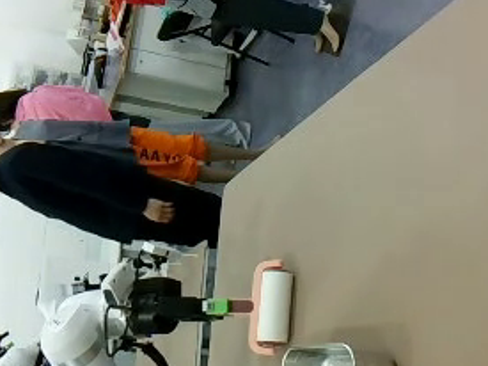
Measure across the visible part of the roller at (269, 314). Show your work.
Real size ≈ 13.8 cm
Edge pixels: (267, 354), (274, 260)
Size in pixels = √((274 − 267)² + (354 − 260)²) = 94 px
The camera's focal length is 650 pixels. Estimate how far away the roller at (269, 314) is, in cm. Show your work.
Depth = focal length × real size / size in pixels = 650 × 13.8 / 94 = 95.4 cm
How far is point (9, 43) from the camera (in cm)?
456.6
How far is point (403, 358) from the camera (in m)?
0.630
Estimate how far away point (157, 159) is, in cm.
322.7
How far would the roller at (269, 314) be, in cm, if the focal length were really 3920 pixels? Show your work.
Depth = focal length × real size / size in pixels = 3920 × 13.8 / 94 = 575.5 cm
